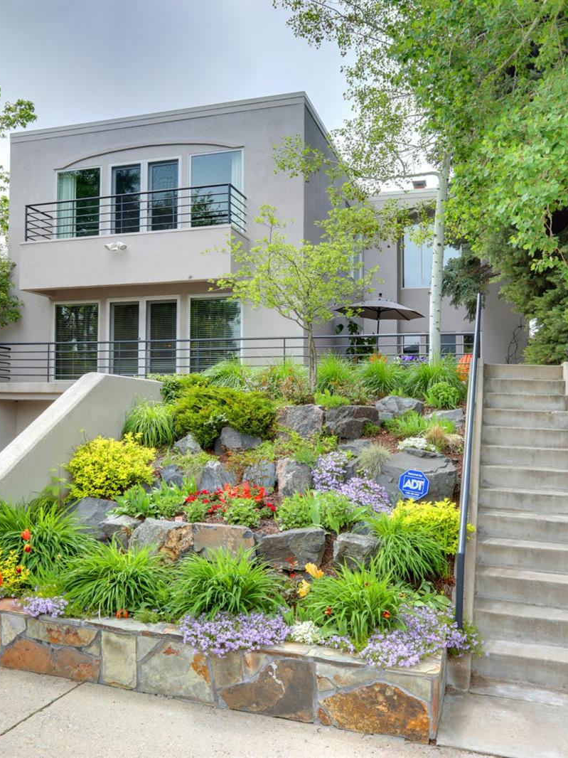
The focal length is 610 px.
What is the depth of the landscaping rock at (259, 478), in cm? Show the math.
Edge pixels: (242, 477), (276, 477)
Physical size ~ 33.6 cm
Size in pixels = 276 - 242 = 34 px
Depth = focal length * physical size / size in pixels = 610 * 33.6 / 34 = 602.8 cm
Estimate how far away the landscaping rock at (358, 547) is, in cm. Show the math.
Edge pixels: (332, 549), (378, 549)
Physical size ~ 34.7 cm
Size in pixels = 378 - 332 = 46 px
Depth = focal length * physical size / size in pixels = 610 * 34.7 / 46 = 460.2 cm
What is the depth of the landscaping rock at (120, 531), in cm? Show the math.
Edge pixels: (100, 523), (132, 534)
Physical size ~ 29.6 cm
Size in pixels = sqrt((132 - 100)**2 + (534 - 523)**2) = 34 px
Depth = focal length * physical size / size in pixels = 610 * 29.6 / 34 = 531.1 cm
